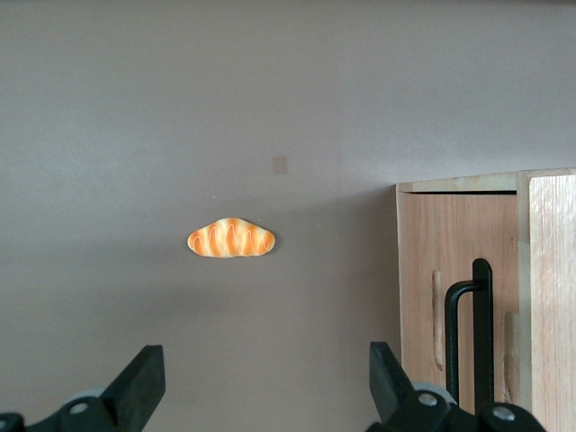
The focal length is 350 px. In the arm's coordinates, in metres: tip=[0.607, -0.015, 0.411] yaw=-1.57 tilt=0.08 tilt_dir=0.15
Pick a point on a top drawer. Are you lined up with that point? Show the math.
Top drawer: pixel (454, 297)
Spot straight below the gripper: (285, 231)
Offset right in the image ~ 0.156 m
Offset up in the image ~ -0.028 m
Image right, in the arm's axes = (cos(yaw), sin(yaw)) = (cos(-1.57), sin(-1.57)) = (0.001, -1.000)
Image up, in the arm's axes = (-sin(yaw), cos(yaw)) = (1.000, 0.001)
Move = offset right * image right + offset up * image up = 0.156 * (0.001, -1.000) + (-0.028) * (1.000, 0.001) = (-0.028, -0.156) m
Target = tip + move = (0.607, -0.015) + (-0.028, -0.156) = (0.579, -0.171) m
Distance to move = sqrt((-0.028)**2 + (-0.156)**2) = 0.158 m
Lined up (within 0.02 m)? 0.158 >= 0.02, so no
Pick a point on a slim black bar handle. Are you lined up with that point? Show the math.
Slim black bar handle: pixel (478, 334)
Spot straight below the gripper: (285, 231)
Offset right in the image ~ 0.184 m
Offset up in the image ~ -0.067 m
Image right, in the arm's axes = (cos(yaw), sin(yaw)) = (cos(-1.57), sin(-1.57)) = (0.001, -1.000)
Image up, in the arm's axes = (-sin(yaw), cos(yaw)) = (1.000, 0.001)
Move = offset right * image right + offset up * image up = 0.184 * (0.001, -1.000) + (-0.067) * (1.000, 0.001) = (-0.067, -0.184) m
Target = tip + move = (0.607, -0.015) + (-0.067, -0.184) = (0.540, -0.199) m
Distance to move = sqrt((-0.067)**2 + (-0.184)**2) = 0.196 m
Lined up (within 0.02 m)? 0.196 >= 0.02, so no
